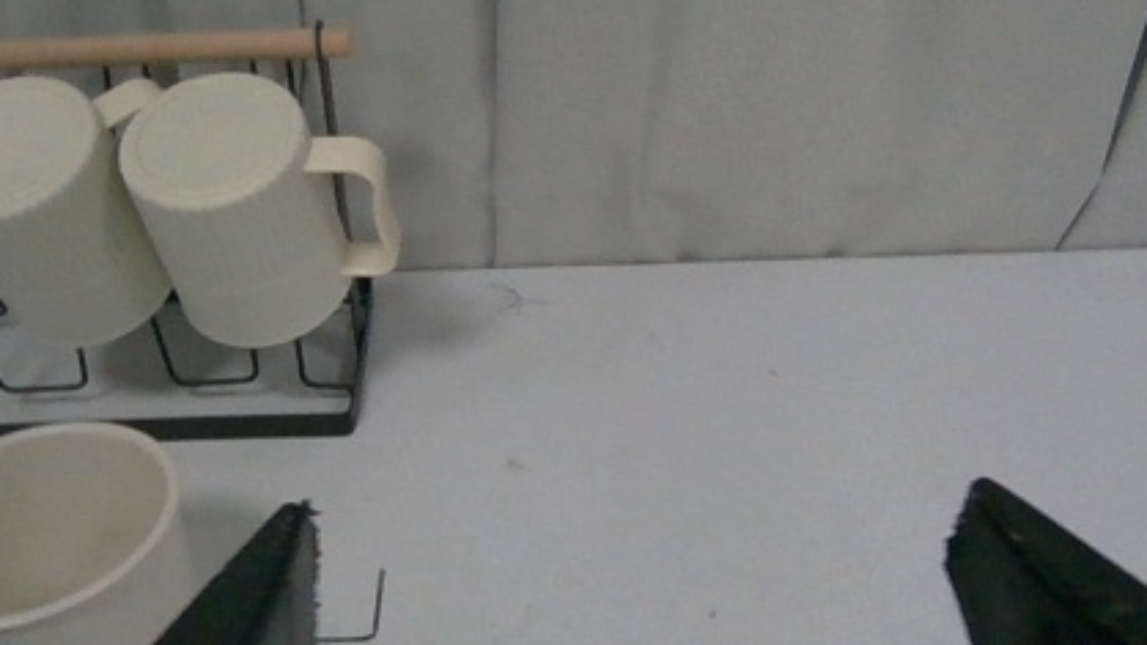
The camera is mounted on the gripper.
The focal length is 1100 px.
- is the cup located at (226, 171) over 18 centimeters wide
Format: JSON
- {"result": false}
